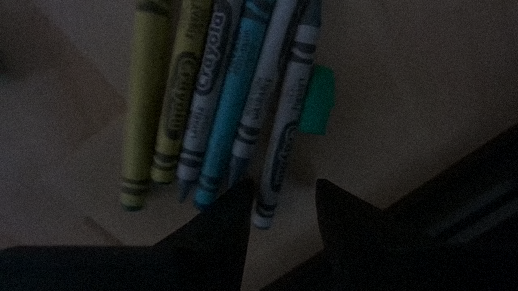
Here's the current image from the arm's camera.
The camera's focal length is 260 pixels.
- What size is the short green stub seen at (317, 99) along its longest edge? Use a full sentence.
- The length of the short green stub seen at (317, 99) is about 0.025 m.
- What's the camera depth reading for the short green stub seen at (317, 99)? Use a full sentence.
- The scene depth at the short green stub seen at (317, 99) is 0.098 m.
